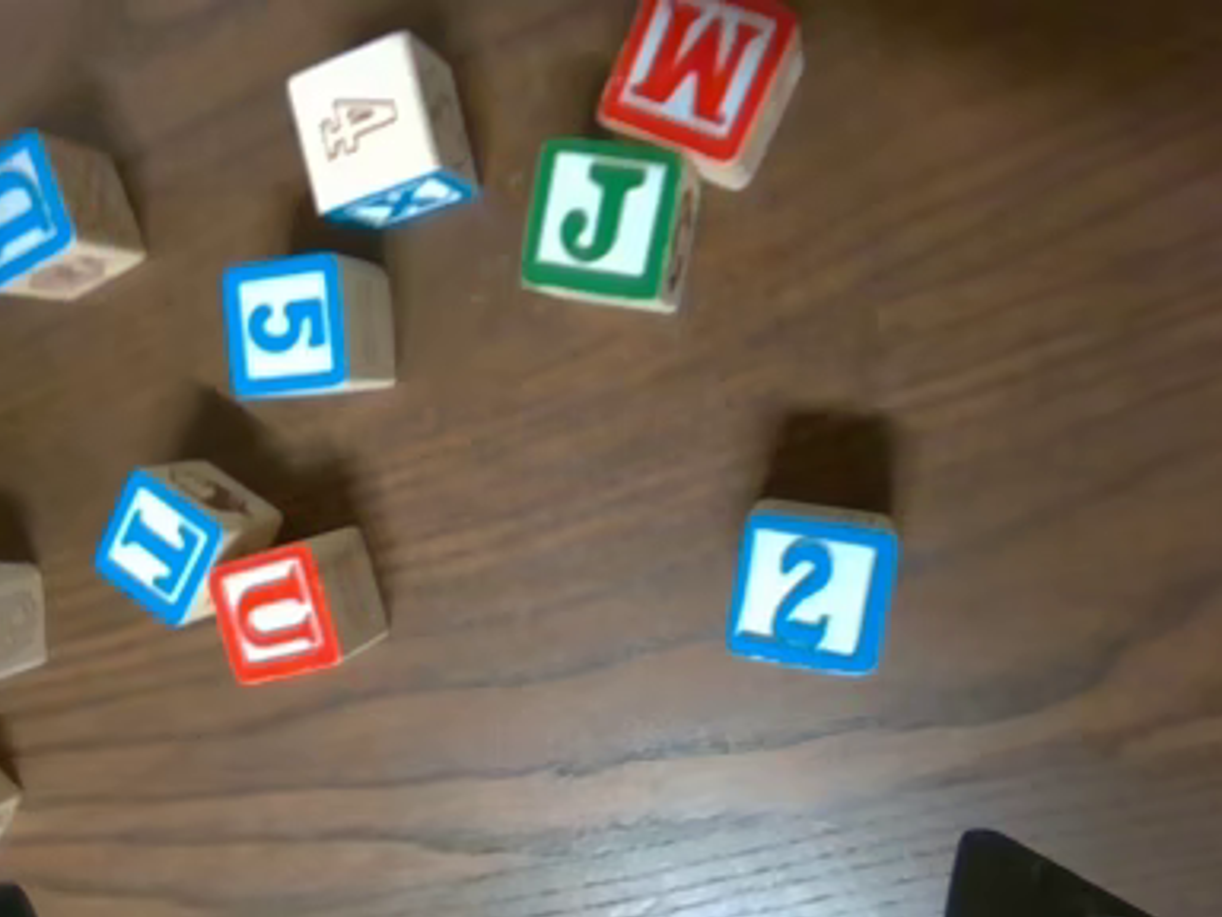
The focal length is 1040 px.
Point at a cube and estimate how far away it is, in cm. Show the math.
Pixel: (377, 97)
Edge pixels: (302, 152), (460, 113)
Size in the image = sqrt((460 - 302)**2 + (152 - 113)**2) = 163 px
True size ~ 3.6 cm
Depth = focal length * true size / size in the image = 1040 * 3.6 / 163 = 23.0 cm
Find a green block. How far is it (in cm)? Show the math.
Pixel: (615, 189)
Edge pixels: (533, 209), (693, 235)
Size in the image = sqrt((693 - 533)**2 + (235 - 209)**2) = 162 px
True size ~ 3.4 cm
Depth = focal length * true size / size in the image = 1040 * 3.4 / 162 = 21.8 cm
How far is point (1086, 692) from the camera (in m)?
0.22
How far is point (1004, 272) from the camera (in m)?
0.21
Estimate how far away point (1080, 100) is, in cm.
20.5
